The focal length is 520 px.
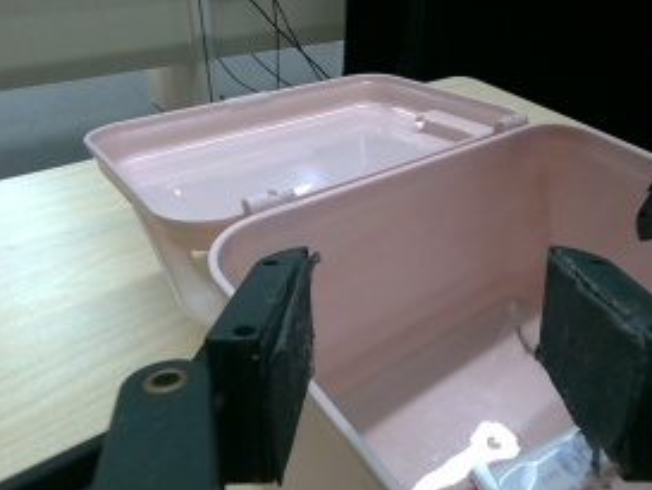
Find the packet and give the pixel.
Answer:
[538, 488]

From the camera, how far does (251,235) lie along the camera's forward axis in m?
0.20

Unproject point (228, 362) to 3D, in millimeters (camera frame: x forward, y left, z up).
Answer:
(71, 13, -16)

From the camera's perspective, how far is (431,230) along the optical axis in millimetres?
271

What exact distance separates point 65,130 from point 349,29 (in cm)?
109.5

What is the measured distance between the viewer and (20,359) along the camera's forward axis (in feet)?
1.01

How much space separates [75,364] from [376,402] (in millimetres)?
169

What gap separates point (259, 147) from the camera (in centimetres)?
33.5

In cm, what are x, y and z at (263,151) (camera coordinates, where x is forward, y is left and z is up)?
(32.9, 3.7, 5.8)

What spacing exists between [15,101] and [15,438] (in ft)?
7.20

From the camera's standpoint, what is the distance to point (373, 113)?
37.8cm

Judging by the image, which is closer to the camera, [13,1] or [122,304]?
[122,304]

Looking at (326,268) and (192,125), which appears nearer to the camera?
(326,268)

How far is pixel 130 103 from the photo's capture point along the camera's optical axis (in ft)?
7.01

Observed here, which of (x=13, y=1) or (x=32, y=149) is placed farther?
(x=32, y=149)

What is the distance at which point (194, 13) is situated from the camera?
1.54 meters

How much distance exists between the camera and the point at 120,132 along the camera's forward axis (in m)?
0.32

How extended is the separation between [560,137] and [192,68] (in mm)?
1569
